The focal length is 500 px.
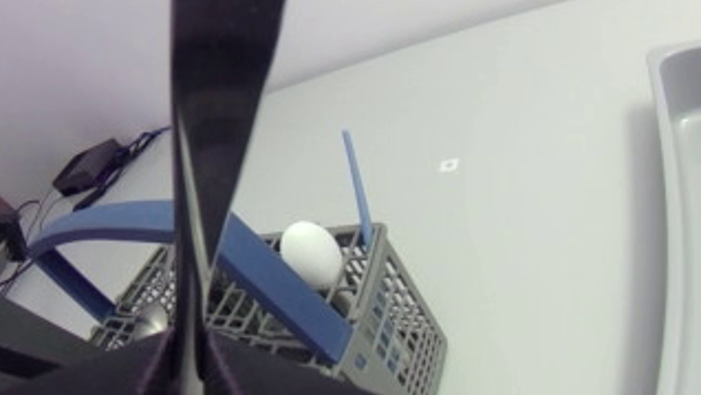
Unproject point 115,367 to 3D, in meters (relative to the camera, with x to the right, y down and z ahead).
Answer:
(-0.033, 0.026, 0.065)

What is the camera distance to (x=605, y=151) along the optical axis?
37.2 centimetres

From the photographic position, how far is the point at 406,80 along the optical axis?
2.050 feet

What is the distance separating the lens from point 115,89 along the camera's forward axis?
1.011m

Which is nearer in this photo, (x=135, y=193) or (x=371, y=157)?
(x=371, y=157)

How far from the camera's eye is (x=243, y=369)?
0.072 metres

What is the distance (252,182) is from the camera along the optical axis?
0.658 metres

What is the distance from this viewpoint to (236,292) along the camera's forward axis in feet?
0.928

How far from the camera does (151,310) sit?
0.292 metres

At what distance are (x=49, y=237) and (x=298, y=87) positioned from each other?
60.6cm

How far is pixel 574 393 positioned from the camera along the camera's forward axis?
0.258 meters

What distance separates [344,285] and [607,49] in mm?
390

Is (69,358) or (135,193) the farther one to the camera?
(135,193)

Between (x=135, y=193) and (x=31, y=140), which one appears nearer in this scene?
(x=135, y=193)

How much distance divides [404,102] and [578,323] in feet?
1.198

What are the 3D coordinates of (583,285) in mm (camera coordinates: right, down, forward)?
(160, 55, 307)

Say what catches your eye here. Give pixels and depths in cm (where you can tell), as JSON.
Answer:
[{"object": "blue flat utensil", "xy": [358, 186]}, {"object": "basket", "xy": [391, 316], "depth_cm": 26.5}]

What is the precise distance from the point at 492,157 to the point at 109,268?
0.587 meters
